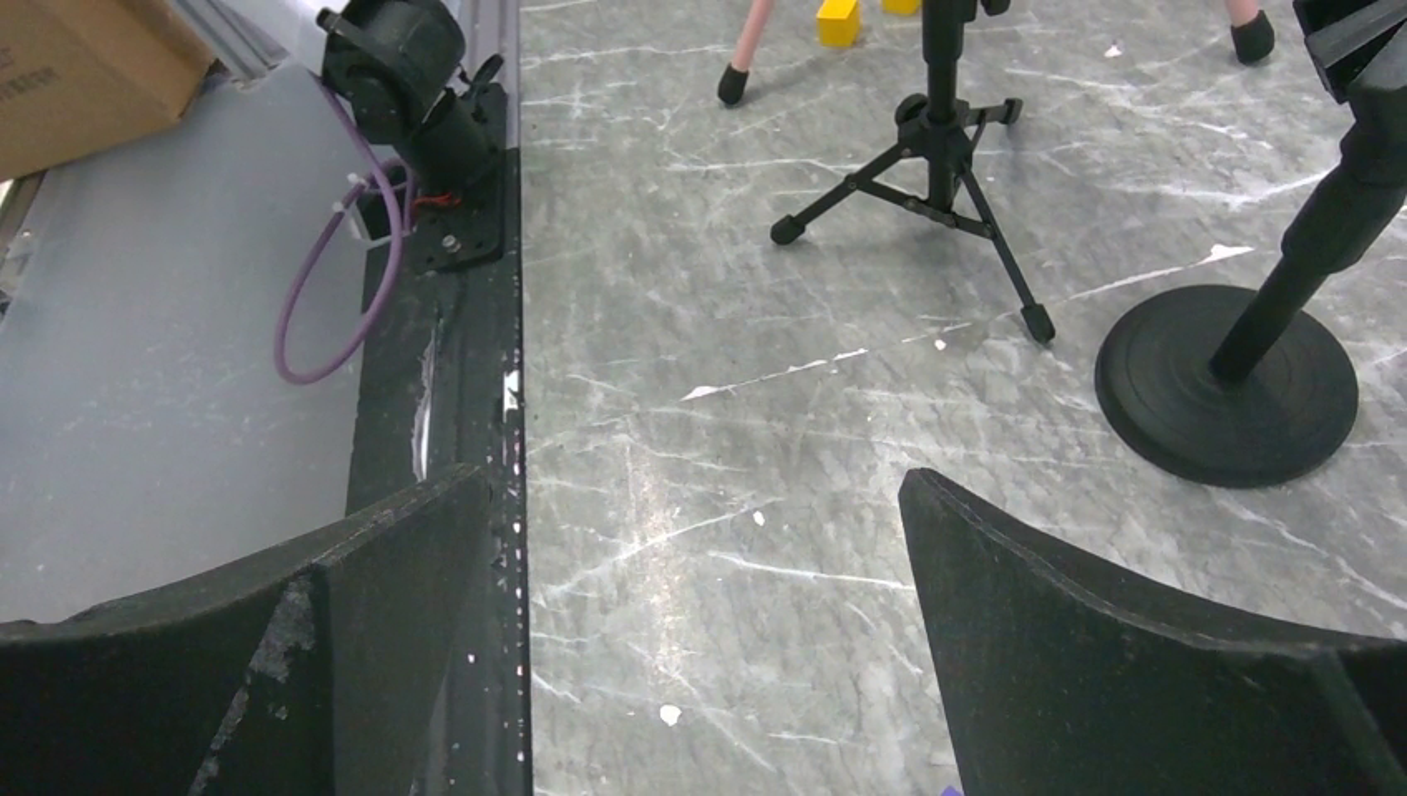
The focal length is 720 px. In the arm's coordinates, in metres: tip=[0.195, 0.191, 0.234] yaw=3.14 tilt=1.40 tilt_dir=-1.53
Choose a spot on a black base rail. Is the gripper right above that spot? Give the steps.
Black base rail: at (472, 249)
Spot straight below the gripper: (819, 669)
Gap right in the image ~ -0.232 m
Gap up in the image ~ 0.299 m
Image right, in the arm's axes = (cos(yaw), sin(yaw)) = (cos(3.14), sin(3.14)) = (-1.000, 0.002)
Image up, in the arm's axes = (-sin(yaw), cos(yaw)) = (-0.002, -1.000)
Move = gap right * image right + gap up * image up = -0.232 * (-1.000, 0.002) + 0.299 * (-0.002, -1.000) = (0.231, -0.299) m
Target = tip + move = (0.195, 0.191) + (0.231, -0.299) = (0.426, -0.108) m
Distance to move = sqrt(0.231**2 + (-0.299)**2) = 0.378 m
Lined up (within 0.02 m)? 0.378 >= 0.02, so no
